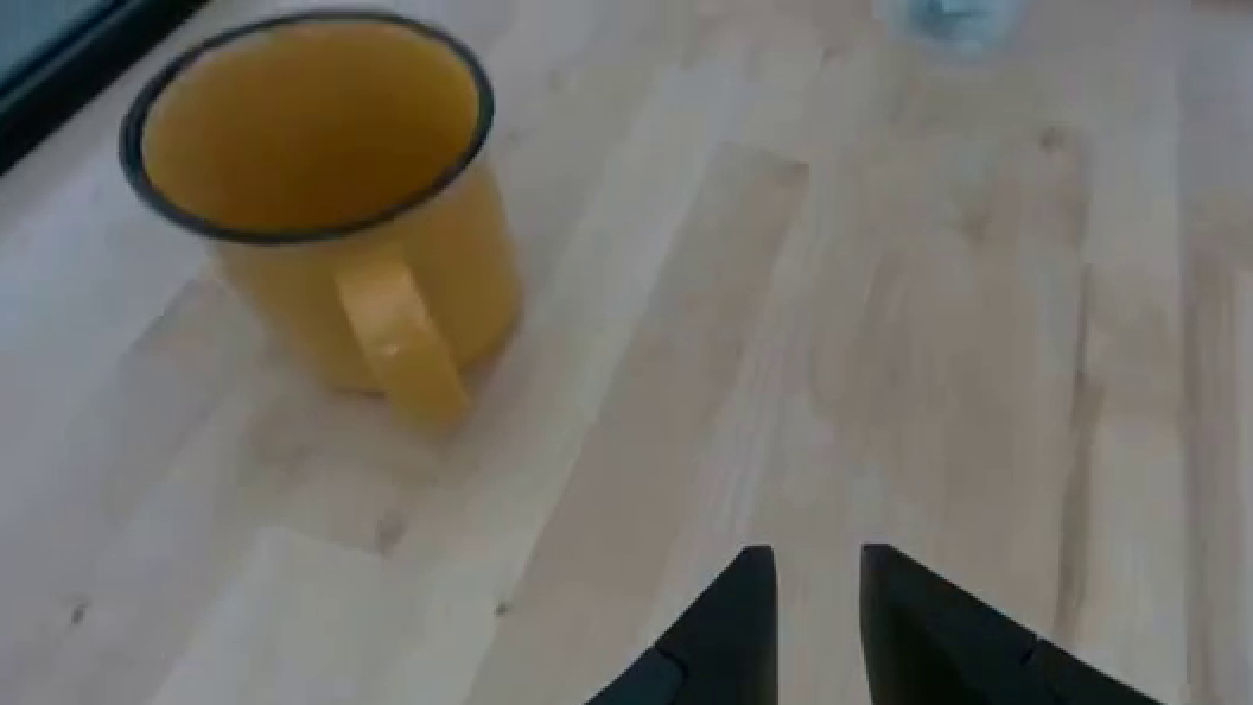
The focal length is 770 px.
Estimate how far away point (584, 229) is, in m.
0.360
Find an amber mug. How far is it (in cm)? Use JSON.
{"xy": [304, 134], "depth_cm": 29.4}
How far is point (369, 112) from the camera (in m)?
0.297
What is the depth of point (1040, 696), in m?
0.064
